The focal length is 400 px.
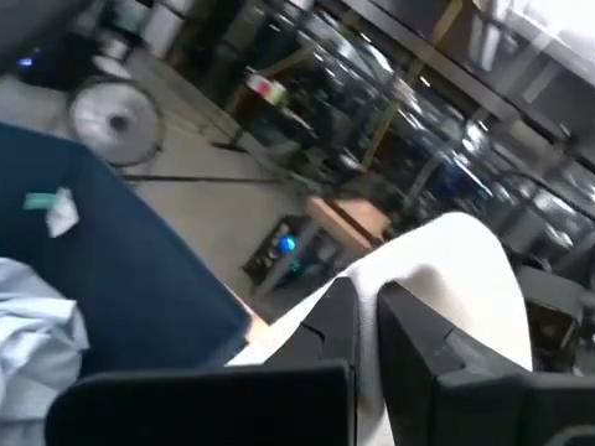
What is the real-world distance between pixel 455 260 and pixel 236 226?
10.297 ft

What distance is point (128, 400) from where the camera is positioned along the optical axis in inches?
1.43

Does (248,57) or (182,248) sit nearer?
(182,248)

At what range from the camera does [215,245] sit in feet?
9.15

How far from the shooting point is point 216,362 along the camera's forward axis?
1.030 ft

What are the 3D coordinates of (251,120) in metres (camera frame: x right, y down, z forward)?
(-0.555, -1.252, 5.007)

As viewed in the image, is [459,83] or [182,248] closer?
[182,248]

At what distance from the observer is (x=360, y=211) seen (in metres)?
2.48

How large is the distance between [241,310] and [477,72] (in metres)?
4.78

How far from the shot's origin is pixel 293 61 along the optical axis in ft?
15.98

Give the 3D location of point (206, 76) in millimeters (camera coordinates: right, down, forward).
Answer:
(-1126, -1840, 5162)

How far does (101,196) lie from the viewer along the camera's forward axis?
42.3cm

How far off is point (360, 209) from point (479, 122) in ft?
8.61

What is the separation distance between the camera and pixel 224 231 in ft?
10.01

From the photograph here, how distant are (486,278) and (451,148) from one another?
4635 millimetres

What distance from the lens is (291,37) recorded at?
4867 mm

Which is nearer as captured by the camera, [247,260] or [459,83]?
[247,260]
